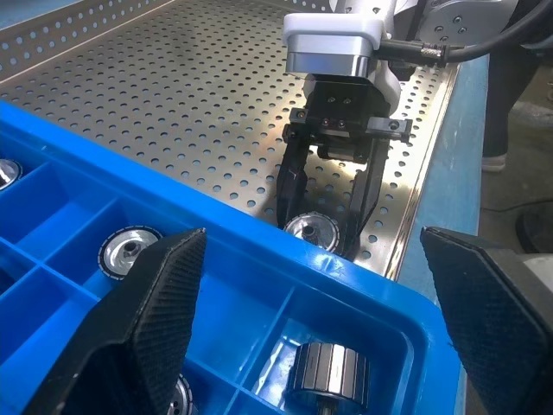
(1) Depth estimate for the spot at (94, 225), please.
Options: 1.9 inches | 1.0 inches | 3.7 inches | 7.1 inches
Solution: 7.1 inches
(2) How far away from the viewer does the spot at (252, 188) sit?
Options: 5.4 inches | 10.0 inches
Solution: 10.0 inches
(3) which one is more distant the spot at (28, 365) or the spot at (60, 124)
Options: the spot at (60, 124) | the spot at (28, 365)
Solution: the spot at (60, 124)
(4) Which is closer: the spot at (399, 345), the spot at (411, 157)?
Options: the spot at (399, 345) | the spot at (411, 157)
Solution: the spot at (399, 345)
